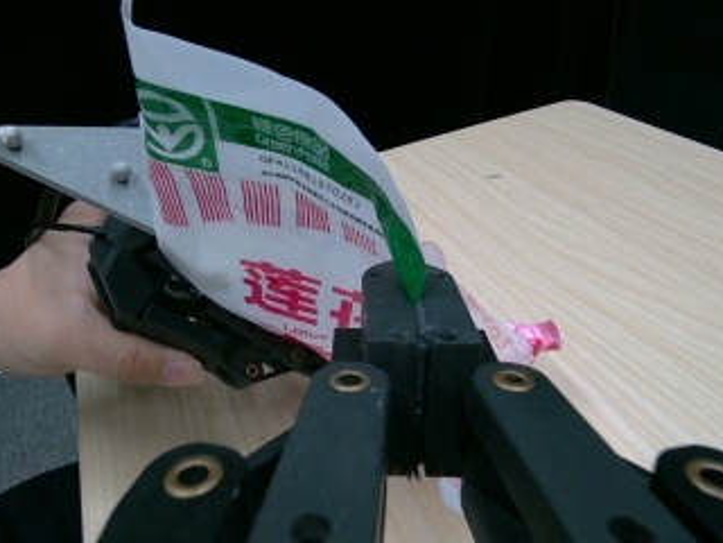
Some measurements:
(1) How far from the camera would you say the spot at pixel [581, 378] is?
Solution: 28.1 cm
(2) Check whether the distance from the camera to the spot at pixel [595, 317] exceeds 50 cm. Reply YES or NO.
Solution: NO
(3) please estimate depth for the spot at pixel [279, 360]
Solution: 21.7 cm
